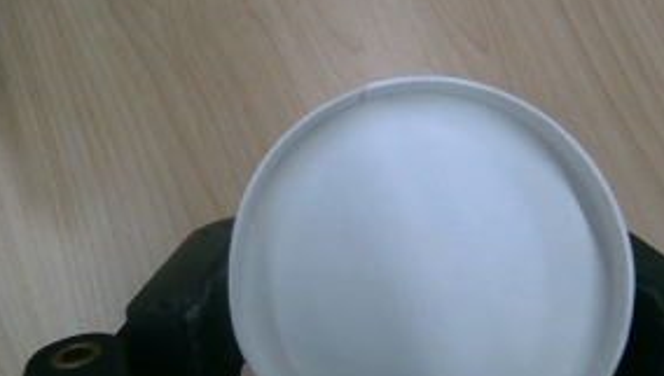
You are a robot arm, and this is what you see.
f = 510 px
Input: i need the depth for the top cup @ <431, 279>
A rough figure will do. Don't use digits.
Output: Eight centimetres.
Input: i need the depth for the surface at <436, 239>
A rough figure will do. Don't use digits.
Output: Eight centimetres.
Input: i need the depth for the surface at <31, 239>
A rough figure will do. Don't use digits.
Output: Twenty-six centimetres.
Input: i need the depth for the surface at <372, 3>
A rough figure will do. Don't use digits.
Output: Twenty-eight centimetres.
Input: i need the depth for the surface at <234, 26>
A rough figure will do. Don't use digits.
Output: Twenty-eight centimetres.
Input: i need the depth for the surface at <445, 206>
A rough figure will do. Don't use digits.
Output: Eight centimetres.
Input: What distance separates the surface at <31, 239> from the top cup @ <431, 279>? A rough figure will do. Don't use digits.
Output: Twenty-four centimetres.
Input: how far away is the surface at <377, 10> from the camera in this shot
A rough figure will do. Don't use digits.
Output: Twenty-eight centimetres.
